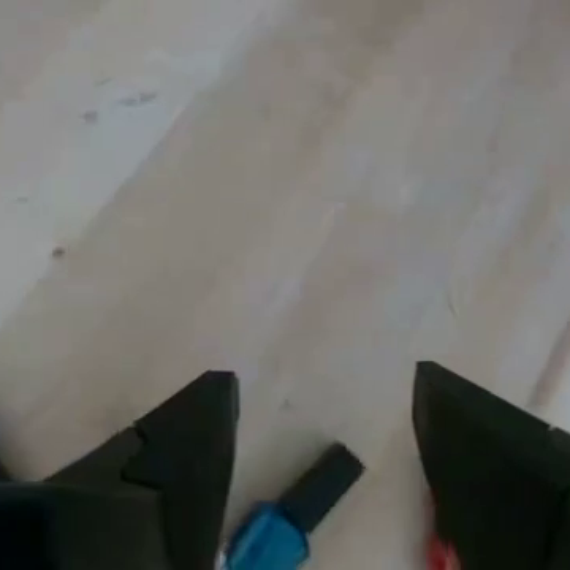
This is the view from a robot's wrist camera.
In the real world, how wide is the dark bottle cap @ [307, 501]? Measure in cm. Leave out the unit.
1.5

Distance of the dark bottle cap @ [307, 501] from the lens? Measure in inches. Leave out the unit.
7.2

